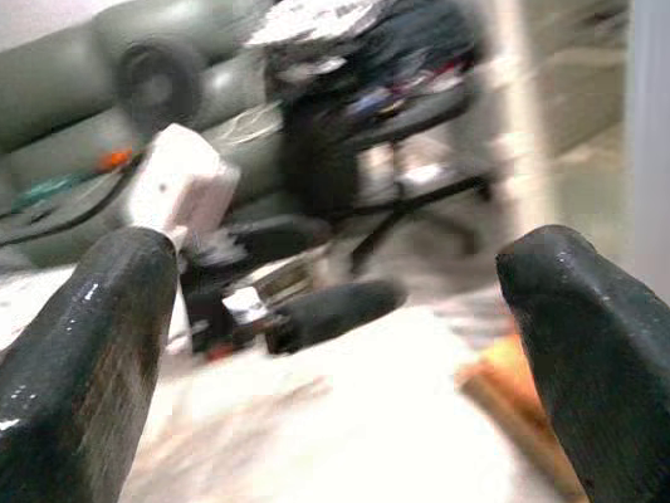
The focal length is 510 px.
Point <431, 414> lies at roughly 0.996 meters from the camera.
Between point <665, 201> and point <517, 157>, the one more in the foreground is point <665, 201>.
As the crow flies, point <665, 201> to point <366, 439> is 0.682 meters.
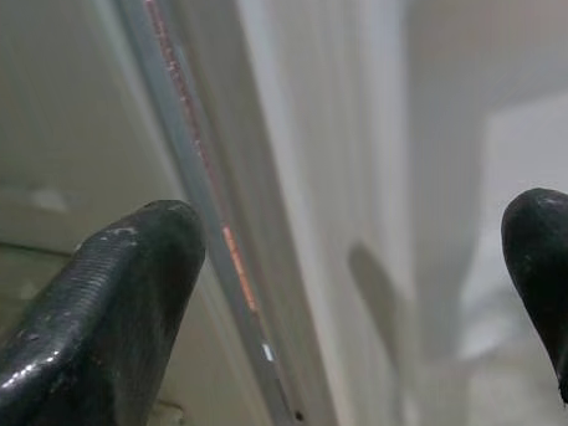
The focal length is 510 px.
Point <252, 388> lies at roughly 0.379 meters from the camera.
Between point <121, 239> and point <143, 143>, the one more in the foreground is point <121, 239>.
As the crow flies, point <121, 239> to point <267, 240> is 0.202 meters.
